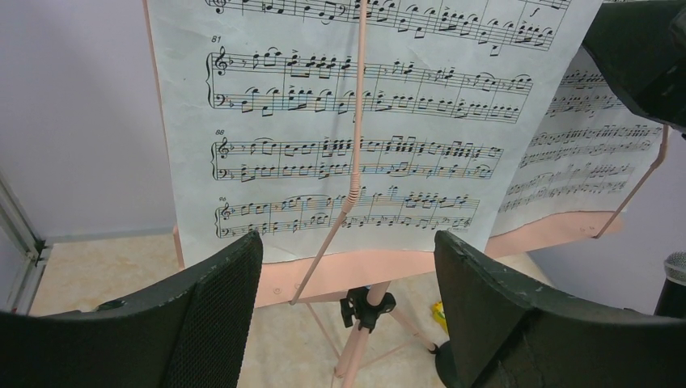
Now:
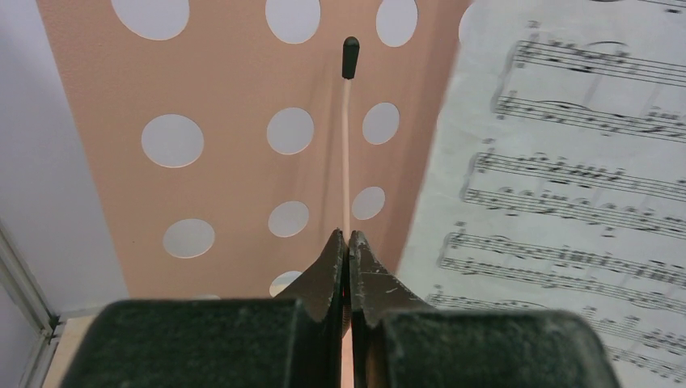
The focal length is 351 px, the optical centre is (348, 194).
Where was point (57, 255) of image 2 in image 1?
[41, 179]
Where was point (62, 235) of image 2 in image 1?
[46, 158]
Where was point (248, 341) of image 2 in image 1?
on the gripper
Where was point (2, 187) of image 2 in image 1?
out of view
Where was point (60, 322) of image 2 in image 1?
[46, 246]
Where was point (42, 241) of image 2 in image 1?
[25, 162]
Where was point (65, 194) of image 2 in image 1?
[49, 114]
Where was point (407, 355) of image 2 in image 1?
on the gripper
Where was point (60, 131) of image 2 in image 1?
[41, 43]
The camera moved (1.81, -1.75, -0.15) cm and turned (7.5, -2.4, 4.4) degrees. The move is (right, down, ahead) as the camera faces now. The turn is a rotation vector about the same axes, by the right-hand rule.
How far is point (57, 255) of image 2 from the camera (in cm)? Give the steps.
In image 1: (41, 179)
Lens distortion: small
Corrected for the turn = (41, 179) rotated by (-7.5, 2.4, -4.4) degrees = (65, 247)
Disparity in x = 65 - 57 = 8 px, too small to triangulate
Depth by eye ≈ 65.1 cm
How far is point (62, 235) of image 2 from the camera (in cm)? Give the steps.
In image 1: (46, 158)
Lens distortion: small
Corrected for the turn = (46, 158) rotated by (-7.5, 2.4, -4.4) degrees = (71, 226)
Disparity in x = 71 - 62 = 9 px, too small to triangulate
Depth by eye ≈ 63.2 cm
